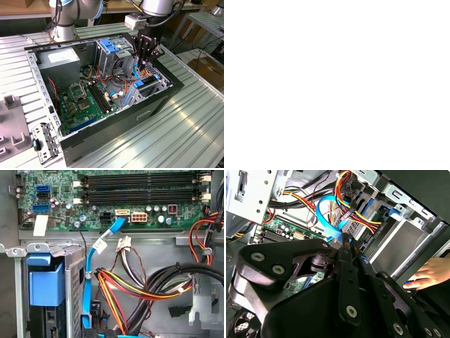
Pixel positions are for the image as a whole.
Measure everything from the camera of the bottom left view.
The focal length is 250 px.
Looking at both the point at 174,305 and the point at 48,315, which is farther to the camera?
the point at 174,305

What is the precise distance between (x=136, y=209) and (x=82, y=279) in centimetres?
11.4

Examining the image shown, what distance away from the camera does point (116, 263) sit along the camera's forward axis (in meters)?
0.331

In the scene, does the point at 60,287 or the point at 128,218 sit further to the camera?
the point at 128,218

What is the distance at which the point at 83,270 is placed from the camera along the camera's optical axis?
269 millimetres

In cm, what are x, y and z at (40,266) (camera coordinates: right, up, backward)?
(-5.5, -1.0, -18.6)

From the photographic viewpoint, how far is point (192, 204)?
312 millimetres

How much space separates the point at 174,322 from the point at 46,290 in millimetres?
215

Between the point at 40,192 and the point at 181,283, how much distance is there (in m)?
0.206

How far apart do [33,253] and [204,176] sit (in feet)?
0.707

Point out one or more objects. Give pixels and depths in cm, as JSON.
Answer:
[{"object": "disk", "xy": [52, 331], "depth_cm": 19.4}]

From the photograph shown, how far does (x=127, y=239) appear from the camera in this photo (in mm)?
317

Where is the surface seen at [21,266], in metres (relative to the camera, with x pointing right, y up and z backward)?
(-0.071, -0.010, -0.187)

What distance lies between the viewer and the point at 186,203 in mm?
312

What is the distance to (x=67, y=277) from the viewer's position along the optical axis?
193 mm

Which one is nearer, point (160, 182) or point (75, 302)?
point (75, 302)

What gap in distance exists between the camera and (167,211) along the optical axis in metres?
0.312

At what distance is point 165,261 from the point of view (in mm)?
331
